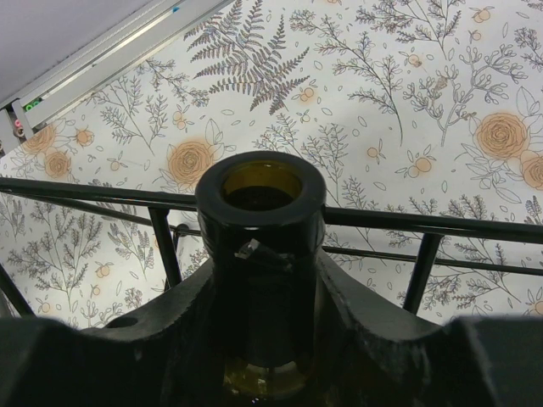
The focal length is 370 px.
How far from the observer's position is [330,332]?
3.60 inches

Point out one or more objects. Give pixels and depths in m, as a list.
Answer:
- rack bar (461,230): 0.098 m

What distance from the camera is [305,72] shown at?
334 millimetres

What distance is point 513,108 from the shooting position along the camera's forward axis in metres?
0.297

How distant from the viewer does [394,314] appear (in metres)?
0.078

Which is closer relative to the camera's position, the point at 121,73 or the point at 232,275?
the point at 232,275

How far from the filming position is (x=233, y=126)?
0.338 meters

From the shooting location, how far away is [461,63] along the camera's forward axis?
1.018ft

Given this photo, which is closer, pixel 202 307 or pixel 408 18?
pixel 202 307

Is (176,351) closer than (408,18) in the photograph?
Yes

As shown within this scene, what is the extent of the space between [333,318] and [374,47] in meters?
0.301

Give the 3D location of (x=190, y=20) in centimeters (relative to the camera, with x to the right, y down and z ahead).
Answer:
(-8.4, -19.0, 38.1)

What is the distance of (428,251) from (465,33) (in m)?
0.289

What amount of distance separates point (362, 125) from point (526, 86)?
0.135 meters

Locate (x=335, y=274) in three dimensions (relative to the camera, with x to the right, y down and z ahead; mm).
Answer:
(19, 21, 108)

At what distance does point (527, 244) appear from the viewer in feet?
0.920

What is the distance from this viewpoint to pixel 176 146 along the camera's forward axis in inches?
13.59

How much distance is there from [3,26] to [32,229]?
21.3cm
